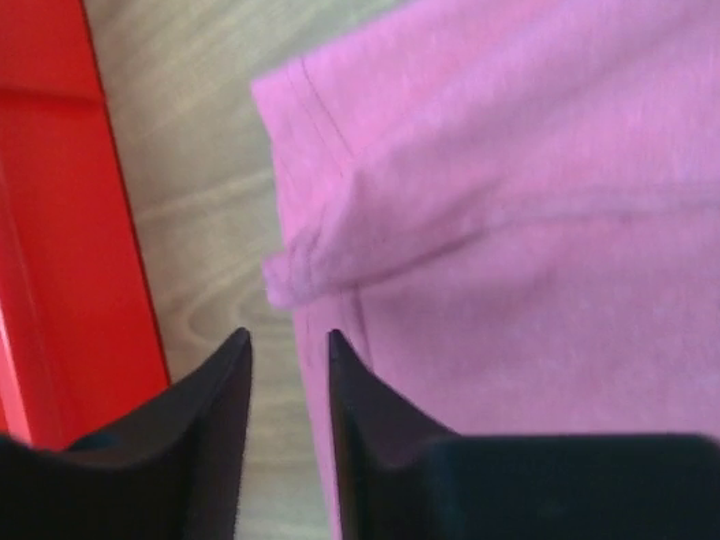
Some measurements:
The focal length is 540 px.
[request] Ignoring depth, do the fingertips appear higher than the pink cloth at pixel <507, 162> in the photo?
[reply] No.
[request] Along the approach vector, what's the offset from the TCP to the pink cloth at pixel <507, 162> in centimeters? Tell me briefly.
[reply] Approx. 3.6 centimetres.
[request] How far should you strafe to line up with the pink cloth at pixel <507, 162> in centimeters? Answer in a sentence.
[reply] I'd say 6.1 centimetres right.
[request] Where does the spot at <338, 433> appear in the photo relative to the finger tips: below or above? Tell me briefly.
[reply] In the photo, the spot at <338, 433> is below the finger tips.
